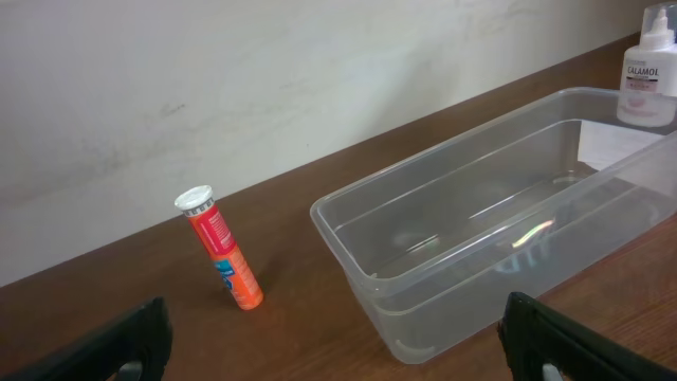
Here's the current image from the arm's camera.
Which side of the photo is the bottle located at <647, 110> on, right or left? right
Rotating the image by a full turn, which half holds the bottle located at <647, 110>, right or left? right
